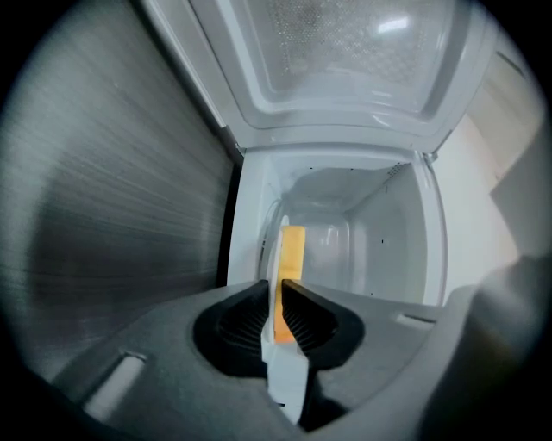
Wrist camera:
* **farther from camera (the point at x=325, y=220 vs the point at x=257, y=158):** point at x=325, y=220
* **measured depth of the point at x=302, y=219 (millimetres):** 381
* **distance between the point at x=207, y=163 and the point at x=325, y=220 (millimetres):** 342
